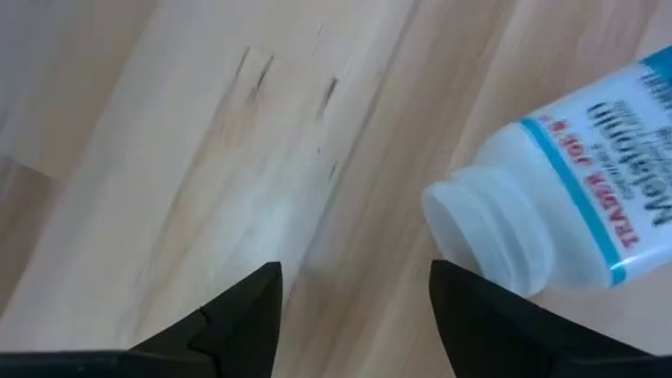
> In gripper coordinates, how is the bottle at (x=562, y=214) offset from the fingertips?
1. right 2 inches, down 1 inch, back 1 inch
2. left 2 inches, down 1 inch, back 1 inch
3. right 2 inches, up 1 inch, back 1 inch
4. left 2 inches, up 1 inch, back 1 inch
3. right 2 inches, up 1 inch, back 1 inch
